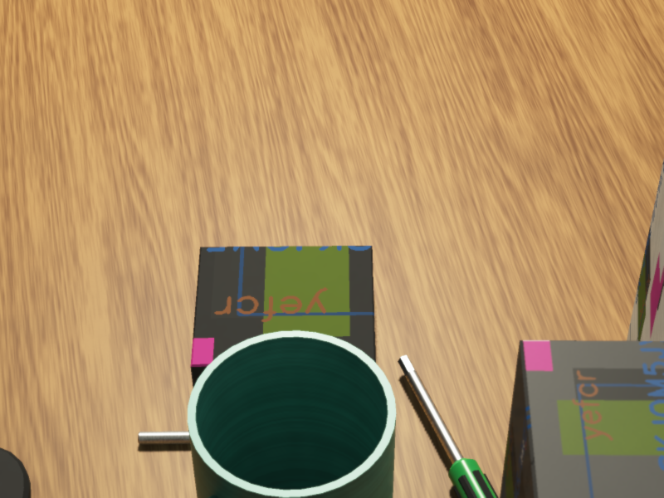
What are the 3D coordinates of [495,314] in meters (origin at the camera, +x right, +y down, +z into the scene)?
(0.080, 0.032, 0.737)

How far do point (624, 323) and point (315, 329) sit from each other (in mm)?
154

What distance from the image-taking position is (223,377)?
586 millimetres

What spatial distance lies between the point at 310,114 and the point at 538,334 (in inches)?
7.71

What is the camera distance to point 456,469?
65.9cm

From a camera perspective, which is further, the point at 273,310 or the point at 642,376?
the point at 273,310

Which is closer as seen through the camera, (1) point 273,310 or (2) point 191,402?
(2) point 191,402

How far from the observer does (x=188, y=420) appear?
56.0 cm

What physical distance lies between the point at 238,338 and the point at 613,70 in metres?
0.30

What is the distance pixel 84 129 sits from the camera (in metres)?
0.83

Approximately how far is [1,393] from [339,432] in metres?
0.18

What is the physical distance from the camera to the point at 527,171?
0.81 metres

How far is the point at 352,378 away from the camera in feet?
1.95

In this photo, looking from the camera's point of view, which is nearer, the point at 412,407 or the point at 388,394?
the point at 388,394

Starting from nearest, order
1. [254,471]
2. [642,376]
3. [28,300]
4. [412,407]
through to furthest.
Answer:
[642,376] → [254,471] → [412,407] → [28,300]

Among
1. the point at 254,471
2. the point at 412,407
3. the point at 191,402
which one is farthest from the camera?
the point at 412,407

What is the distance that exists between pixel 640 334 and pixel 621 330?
9.8 cm

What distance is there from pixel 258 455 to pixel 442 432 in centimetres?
9.0

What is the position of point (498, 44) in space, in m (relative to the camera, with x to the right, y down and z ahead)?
(0.097, -0.119, 0.883)

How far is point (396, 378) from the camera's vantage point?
2.331 feet

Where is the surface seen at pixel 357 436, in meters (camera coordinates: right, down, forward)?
(0.010, 0.076, 0.617)

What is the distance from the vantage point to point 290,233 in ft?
2.55

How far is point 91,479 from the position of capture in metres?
0.67
